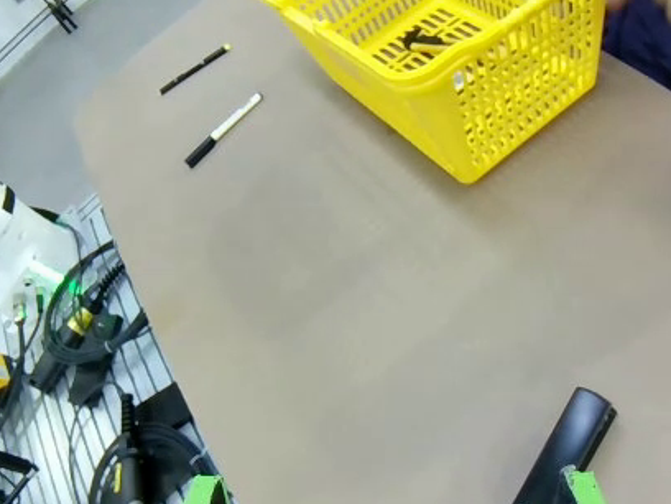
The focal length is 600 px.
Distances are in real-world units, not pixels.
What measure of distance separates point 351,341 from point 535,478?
8.74 inches

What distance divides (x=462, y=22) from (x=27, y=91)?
12.159 feet

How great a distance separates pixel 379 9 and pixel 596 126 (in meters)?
0.322

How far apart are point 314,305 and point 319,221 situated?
10.0 centimetres

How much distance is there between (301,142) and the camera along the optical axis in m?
0.717

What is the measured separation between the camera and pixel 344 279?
58.9 cm

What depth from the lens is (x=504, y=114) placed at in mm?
516

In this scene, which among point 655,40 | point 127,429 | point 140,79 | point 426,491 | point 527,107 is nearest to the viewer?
point 426,491

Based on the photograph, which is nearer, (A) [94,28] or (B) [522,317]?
(B) [522,317]

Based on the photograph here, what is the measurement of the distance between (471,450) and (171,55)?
829 mm

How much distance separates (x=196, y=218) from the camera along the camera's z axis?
72.6 centimetres

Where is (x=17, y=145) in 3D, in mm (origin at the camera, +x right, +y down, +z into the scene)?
(-1907, -661, 3206)

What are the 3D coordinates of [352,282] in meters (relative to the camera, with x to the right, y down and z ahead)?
(0.017, 0.030, 0.584)

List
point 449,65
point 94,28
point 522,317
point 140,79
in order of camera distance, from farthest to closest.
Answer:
point 94,28 > point 140,79 > point 522,317 > point 449,65

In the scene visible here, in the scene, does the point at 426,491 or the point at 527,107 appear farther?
the point at 527,107

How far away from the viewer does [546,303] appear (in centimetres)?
49.0

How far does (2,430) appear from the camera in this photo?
90.6 cm

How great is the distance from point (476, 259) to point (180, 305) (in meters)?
0.335

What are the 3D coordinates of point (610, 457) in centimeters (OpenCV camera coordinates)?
(21.0, 15.5, 40.4)

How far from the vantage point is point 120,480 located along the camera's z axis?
2.282 ft

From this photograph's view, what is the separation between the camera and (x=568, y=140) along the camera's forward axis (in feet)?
1.854

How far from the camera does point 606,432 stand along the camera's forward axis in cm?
39.6

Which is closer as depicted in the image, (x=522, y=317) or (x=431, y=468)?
(x=431, y=468)
